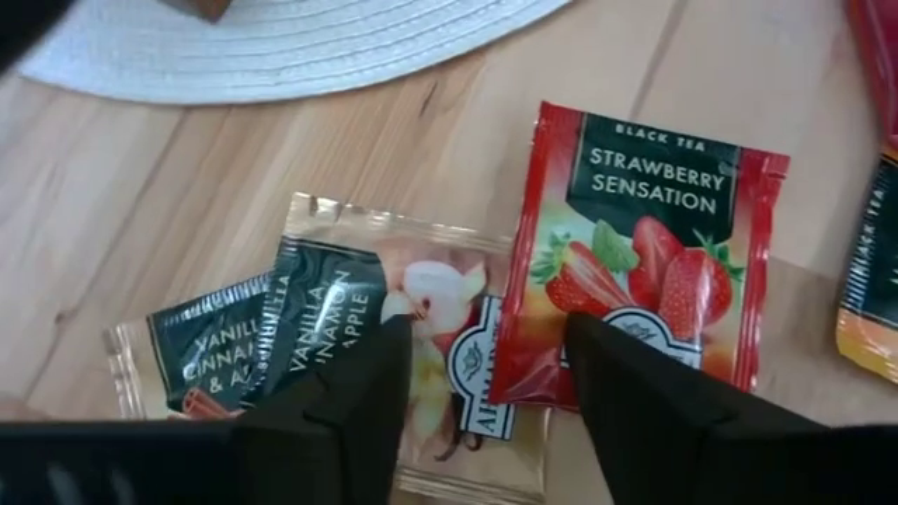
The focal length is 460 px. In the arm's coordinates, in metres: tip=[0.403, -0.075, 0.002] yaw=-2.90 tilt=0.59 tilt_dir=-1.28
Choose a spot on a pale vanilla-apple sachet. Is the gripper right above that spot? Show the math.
Pale vanilla-apple sachet: at (423, 300)
Going straight down, the gripper lands at: (494, 336)
Error right in the image ~ -0.018 m
Error up in the image ~ 0.010 m
Image right, in the arm's axes = (cos(yaw), sin(yaw)) = (cos(-2.90), sin(-2.90)) = (-0.971, -0.239)
Image up, in the arm's axes = (-sin(yaw), cos(yaw)) = (0.239, -0.971)
Move = error right * image right + error up * image up = -0.018 * (-0.971, -0.239) + 0.010 * (0.239, -0.971) = (0.020, -0.005) m
Target = tip + move = (0.403, -0.075) + (0.020, -0.005) = (0.423, -0.080) m
Length of the move = sqrt(0.020**2 + (-0.005)**2) = 0.021 m
Lined up (within 0.02 m)? 0.021 >= 0.02, so no
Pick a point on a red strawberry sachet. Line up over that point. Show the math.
Red strawberry sachet: at (646, 267)
Going straight down, the gripper lands at: (494, 336)
Error right in the image ~ 0.037 m
Error up in the image ~ 0.017 m
Image right, in the arm's axes = (cos(yaw), sin(yaw)) = (cos(-2.90), sin(-2.90)) = (-0.971, -0.239)
Image up, in the arm's axes = (-sin(yaw), cos(yaw)) = (0.239, -0.971)
Move = error right * image right + error up * image up = 0.037 * (-0.971, -0.239) + 0.017 * (0.239, -0.971) = (-0.032, -0.025) m
Target = tip + move = (0.403, -0.075) + (-0.032, -0.025) = (0.371, -0.100) m
Length of the move = sqrt((-0.032)**2 + (-0.025)**2) = 0.041 m
Lined up before the move (within 0.02 m)? 0.041 >= 0.02, so no
